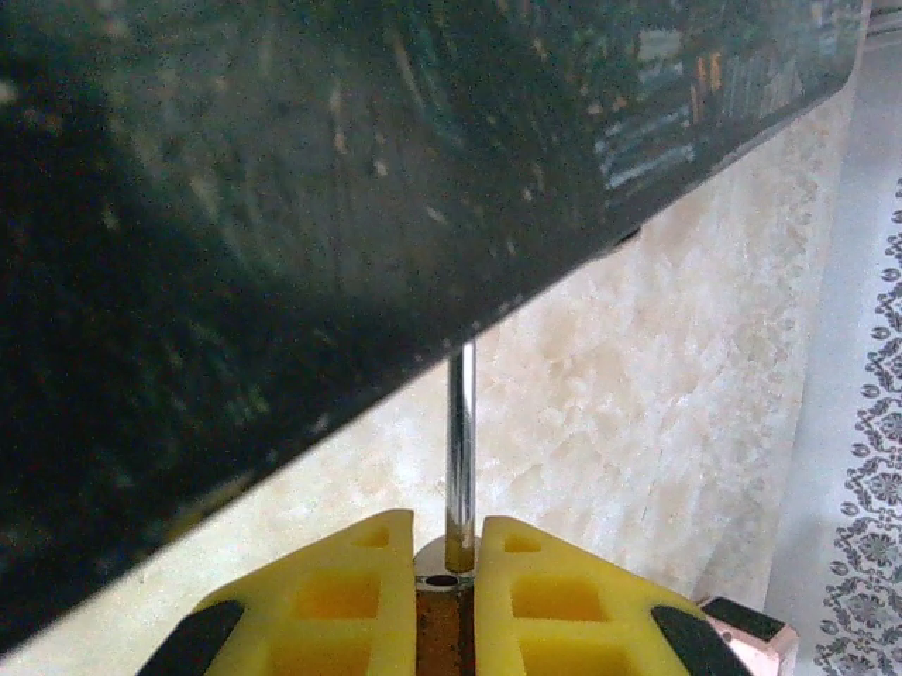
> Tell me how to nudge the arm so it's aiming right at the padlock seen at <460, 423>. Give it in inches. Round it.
0 inches to the right and 1 inch up to line up with the padlock seen at <460, 423>.
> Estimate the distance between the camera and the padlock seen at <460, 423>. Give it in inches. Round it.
Around 3 inches.
